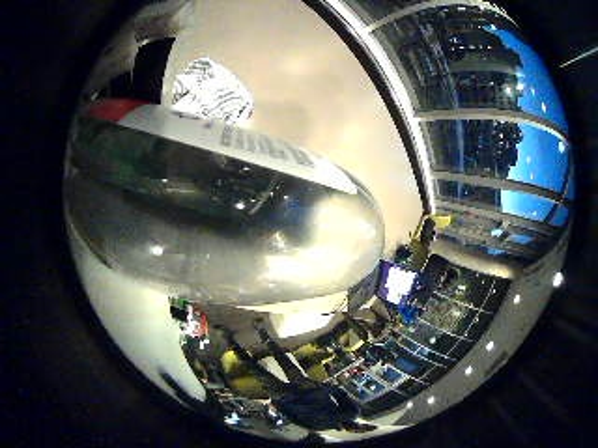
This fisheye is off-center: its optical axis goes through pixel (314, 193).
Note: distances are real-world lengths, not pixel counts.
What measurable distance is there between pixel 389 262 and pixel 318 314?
45.5 cm

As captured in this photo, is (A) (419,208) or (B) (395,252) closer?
(B) (395,252)

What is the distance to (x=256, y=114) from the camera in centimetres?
28.1

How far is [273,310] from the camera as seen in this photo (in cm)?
37.1

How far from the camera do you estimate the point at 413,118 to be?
1404 millimetres

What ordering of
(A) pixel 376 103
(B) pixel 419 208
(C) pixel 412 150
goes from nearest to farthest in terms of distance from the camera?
(A) pixel 376 103 → (B) pixel 419 208 → (C) pixel 412 150

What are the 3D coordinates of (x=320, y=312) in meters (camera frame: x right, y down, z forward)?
(0.011, 0.584, 0.509)

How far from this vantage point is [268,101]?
0.943ft

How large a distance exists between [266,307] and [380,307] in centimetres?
138.2

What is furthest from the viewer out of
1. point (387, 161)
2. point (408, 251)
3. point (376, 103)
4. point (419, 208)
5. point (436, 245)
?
point (436, 245)

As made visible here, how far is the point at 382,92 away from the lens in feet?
3.79

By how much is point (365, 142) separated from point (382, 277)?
0.78 m

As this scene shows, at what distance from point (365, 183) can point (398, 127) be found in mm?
1306

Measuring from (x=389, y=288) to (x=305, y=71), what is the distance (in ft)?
3.67

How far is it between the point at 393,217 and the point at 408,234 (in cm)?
38.4

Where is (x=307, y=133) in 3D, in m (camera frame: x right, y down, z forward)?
(-0.028, -0.144, 0.357)

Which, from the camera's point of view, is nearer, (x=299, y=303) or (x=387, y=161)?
(x=299, y=303)

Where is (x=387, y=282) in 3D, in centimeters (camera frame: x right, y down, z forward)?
(42.2, 57.8, 68.5)

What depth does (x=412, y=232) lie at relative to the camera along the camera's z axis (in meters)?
0.96

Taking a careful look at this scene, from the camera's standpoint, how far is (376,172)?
0.55m

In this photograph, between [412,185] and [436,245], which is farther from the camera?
[436,245]

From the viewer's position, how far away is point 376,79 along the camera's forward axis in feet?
3.51

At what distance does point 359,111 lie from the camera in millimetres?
449
